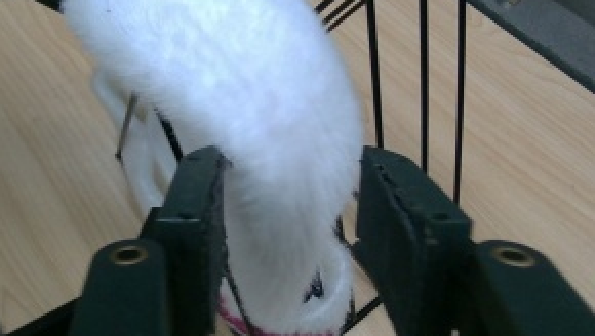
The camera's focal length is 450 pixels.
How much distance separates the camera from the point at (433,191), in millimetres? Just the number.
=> 85
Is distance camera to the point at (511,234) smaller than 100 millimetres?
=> no
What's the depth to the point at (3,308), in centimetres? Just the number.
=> 25.6
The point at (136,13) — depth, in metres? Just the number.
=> 0.124
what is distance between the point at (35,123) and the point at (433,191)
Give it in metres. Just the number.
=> 0.329
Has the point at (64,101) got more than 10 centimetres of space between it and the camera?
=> yes
